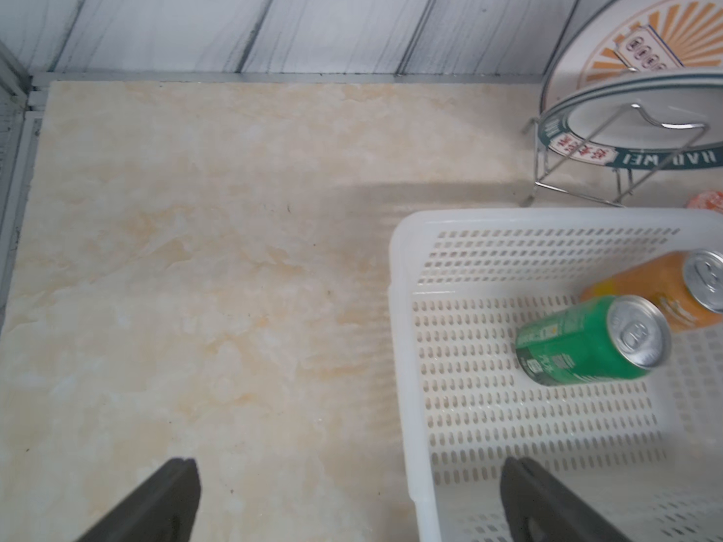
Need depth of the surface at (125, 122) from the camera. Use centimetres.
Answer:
37.9 cm from the camera.
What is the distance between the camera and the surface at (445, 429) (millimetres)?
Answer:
Close to 326 mm.
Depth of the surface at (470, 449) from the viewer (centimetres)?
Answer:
The camera is 32.5 cm from the surface at (470, 449).
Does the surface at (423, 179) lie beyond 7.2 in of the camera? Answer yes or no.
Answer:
yes
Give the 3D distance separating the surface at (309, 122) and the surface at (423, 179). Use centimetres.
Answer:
Straight line: 16.0 cm.
